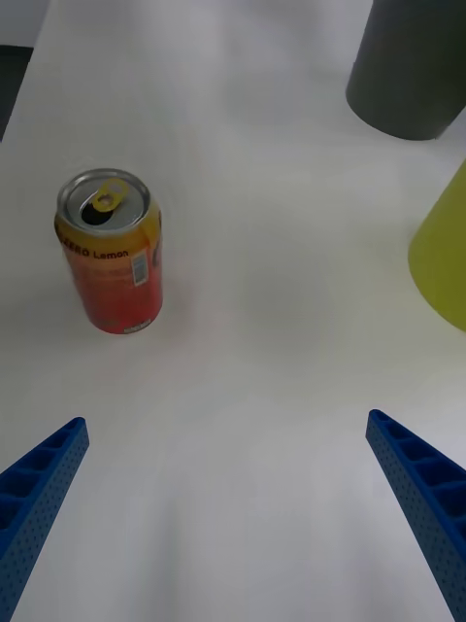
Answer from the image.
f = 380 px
Find the distance between the surface at <63, 218> and the camera. Answer in centimeters. A rough figure will do. Return JSON.
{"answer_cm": 22}
So how far away from us is the surface at <100, 25> in this picture? Answer in centimeters. A rough figure will do. Return JSON.
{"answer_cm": 56}
How far are the surface at <207, 373> and the surface at <314, 456> from each other? Answer in centimeters. A rough figure will do. Return JSON.
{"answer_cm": 10}
I'm trying to tell which is farther from the camera, the surface at <314, 456> or the surface at <123, 173>. Return JSON.
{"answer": "surface at <314, 456>"}
Work out how far the surface at <182, 230> is from the camera's viewpoint. Answer in centimeters. A rough figure will do. Return JSON.
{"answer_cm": 38}
Quick one: depth of the surface at <144, 42>? Answer in centimeters. A rough figure will do. Return JSON.
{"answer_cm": 56}
Quick one: depth of the surface at <207, 373>? Answer in centimeters. A rough figure will do. Return JSON.
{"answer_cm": 31}
